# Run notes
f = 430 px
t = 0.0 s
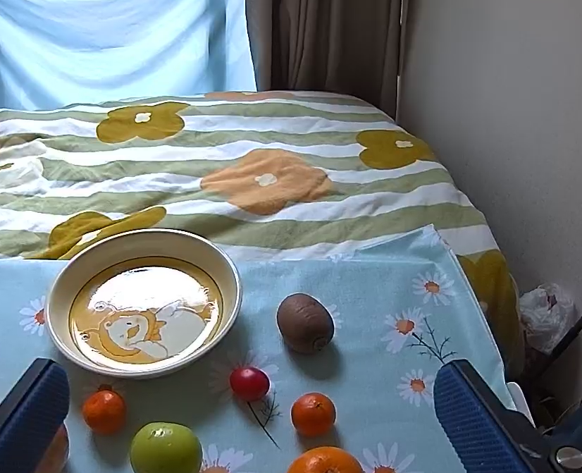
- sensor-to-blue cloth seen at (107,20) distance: 54.1 inches
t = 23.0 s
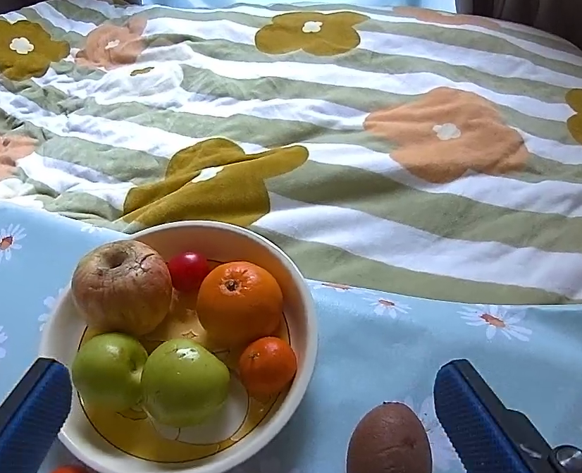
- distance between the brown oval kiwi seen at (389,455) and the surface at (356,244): 15.2 inches
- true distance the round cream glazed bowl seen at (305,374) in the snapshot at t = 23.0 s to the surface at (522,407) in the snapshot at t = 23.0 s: 6.0 inches
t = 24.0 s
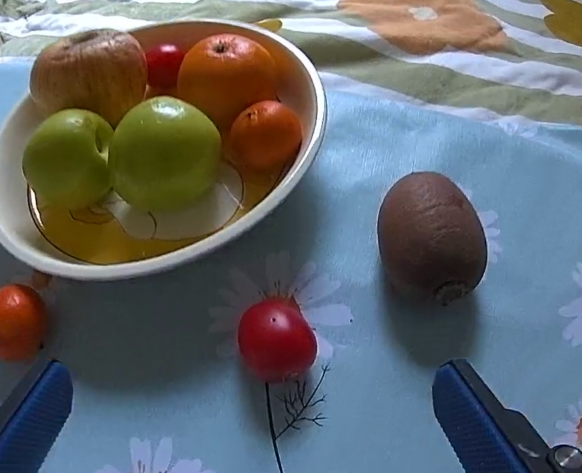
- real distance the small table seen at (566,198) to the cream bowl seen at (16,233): 12.2 inches
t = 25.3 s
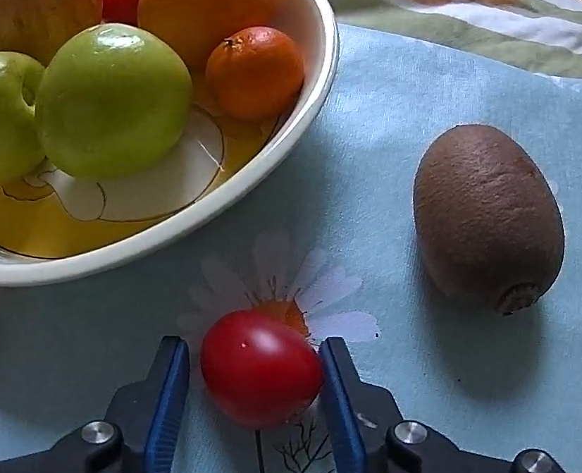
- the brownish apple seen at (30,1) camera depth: 5.2 inches
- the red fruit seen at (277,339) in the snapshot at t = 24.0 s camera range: 6.4 inches
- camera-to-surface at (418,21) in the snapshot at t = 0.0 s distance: 51.0 inches
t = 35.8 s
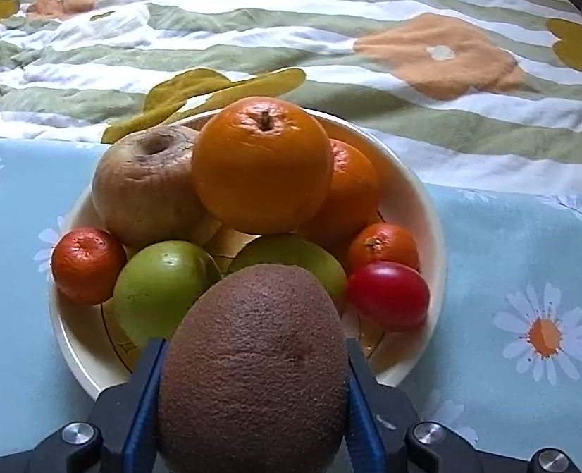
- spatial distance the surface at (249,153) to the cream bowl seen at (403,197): 3.9 inches
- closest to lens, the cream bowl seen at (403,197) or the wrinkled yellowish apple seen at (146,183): the wrinkled yellowish apple
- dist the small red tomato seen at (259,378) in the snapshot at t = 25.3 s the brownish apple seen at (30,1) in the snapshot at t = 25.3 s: 6.5 inches
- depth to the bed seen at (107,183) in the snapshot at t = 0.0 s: 37.4 inches
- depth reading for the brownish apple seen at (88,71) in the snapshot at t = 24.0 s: 7.9 inches
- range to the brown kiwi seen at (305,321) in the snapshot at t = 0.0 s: 15.5 inches
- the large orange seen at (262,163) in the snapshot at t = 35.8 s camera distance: 6.3 inches
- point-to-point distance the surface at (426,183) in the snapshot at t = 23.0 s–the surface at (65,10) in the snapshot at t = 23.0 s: 52.0 inches
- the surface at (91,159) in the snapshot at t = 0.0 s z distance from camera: 40.0 inches
